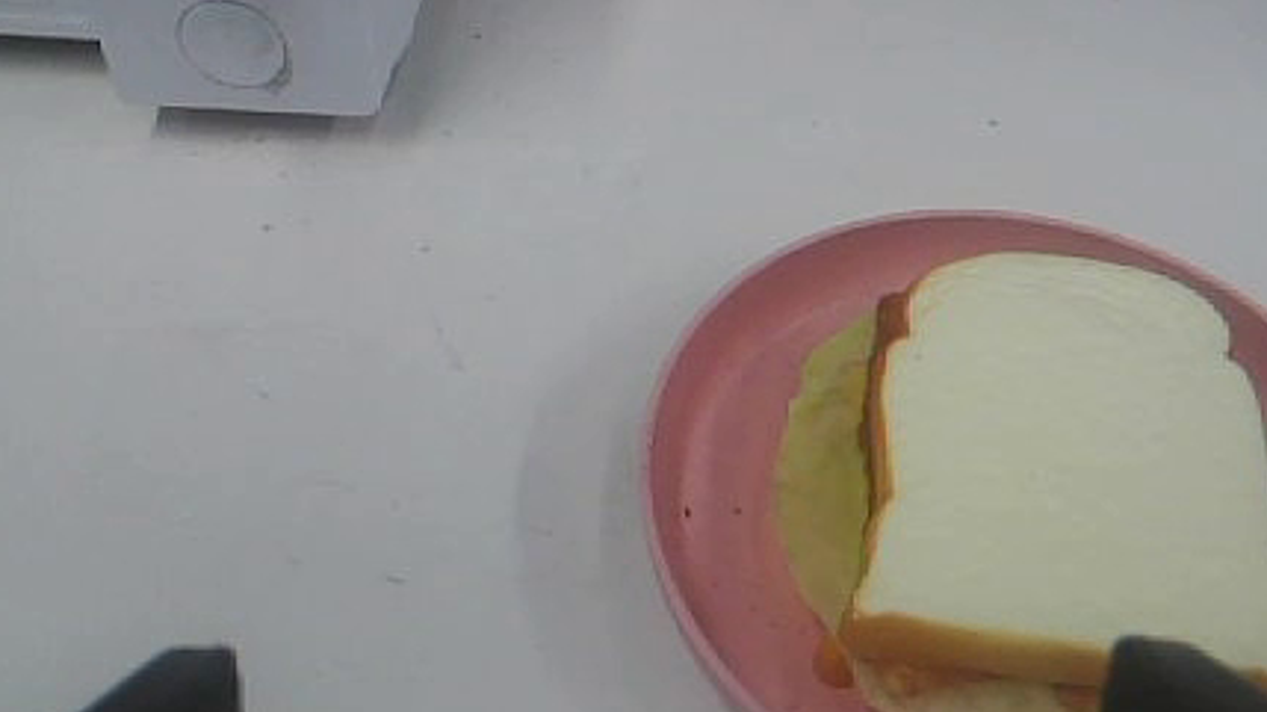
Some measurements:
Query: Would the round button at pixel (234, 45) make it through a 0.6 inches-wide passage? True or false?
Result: False
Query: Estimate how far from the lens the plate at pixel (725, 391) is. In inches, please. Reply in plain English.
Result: The camera is 18 inches from the plate at pixel (725, 391).
